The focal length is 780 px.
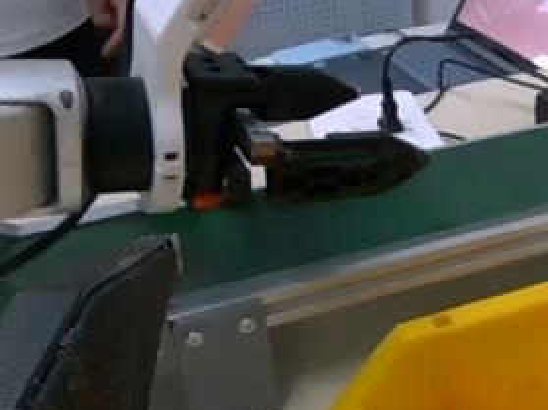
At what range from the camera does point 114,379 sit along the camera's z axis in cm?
8.3

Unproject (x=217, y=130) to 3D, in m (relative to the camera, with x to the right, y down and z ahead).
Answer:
(-0.023, -0.032, 0.331)

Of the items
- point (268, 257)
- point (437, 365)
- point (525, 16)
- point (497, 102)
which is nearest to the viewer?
point (437, 365)

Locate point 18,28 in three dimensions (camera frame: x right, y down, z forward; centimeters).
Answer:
(-29.1, -20.4, 91.7)

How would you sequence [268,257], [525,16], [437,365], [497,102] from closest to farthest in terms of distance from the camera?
[437,365] → [268,257] → [497,102] → [525,16]

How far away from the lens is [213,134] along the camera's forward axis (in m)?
0.331

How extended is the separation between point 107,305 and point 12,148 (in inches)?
9.17

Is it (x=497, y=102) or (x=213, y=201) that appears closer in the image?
(x=213, y=201)

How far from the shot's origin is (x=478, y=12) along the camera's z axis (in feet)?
3.705

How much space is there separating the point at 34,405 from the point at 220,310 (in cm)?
28.0

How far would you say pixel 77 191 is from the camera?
1.059 ft

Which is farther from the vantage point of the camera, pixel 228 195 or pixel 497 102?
pixel 497 102

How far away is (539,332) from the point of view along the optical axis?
319mm

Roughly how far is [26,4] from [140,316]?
2.933ft

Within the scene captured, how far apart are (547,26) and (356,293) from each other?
2.487 feet

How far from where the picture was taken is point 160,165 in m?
0.324

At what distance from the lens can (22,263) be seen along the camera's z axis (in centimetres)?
36.6

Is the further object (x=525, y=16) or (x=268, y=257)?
(x=525, y=16)

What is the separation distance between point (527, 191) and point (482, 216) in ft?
0.112

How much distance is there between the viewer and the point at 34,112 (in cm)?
29.9

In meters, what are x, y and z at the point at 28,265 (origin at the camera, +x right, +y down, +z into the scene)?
(-0.116, 0.029, 0.383)

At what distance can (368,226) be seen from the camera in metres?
0.378

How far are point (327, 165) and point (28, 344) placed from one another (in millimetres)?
260
